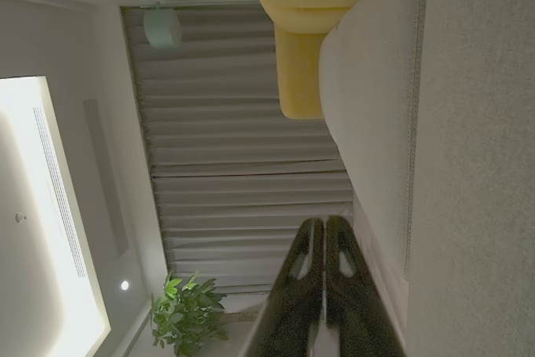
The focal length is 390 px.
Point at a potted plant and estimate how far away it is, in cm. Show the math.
Location: (186, 309)
Endpoints: (150, 323), (218, 321)
Size in pixels = √((218 - 150)² + (323 - 321)²) = 68 px
True size ≈ 60.7 cm
Depth = focal length · true size / size in pixels = 390 · 60.7 / 68 = 348.1 cm
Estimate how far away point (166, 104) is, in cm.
371.4
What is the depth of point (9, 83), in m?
2.49
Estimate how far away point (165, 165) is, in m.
3.90
